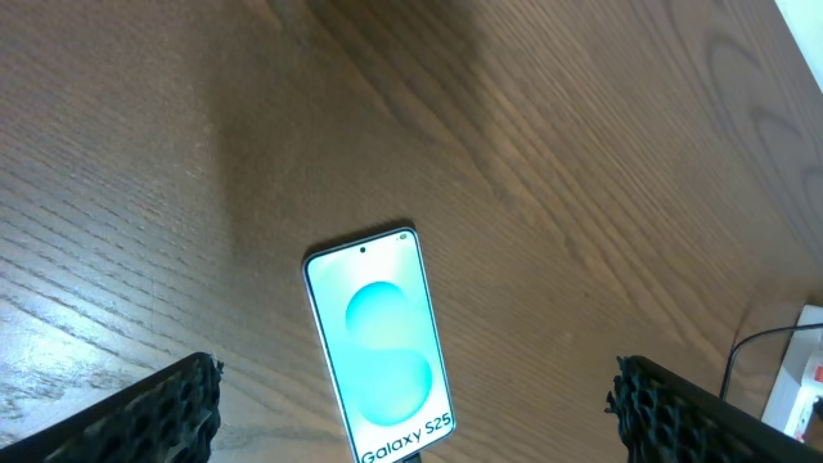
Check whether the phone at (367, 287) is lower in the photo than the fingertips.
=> no
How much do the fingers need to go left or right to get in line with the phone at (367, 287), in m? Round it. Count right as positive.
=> -0.03
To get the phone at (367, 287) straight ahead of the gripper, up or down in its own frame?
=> down
